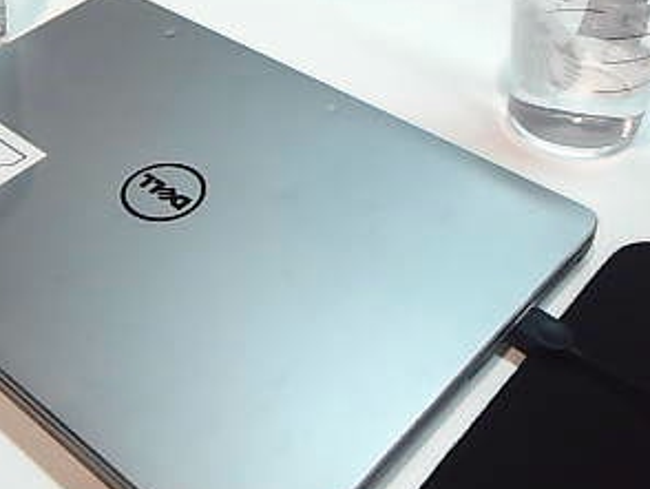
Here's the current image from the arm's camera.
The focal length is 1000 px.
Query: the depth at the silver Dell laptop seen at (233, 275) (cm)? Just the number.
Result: 42.9
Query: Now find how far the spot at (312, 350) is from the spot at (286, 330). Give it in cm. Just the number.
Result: 1.4
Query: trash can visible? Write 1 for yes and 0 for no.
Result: 0
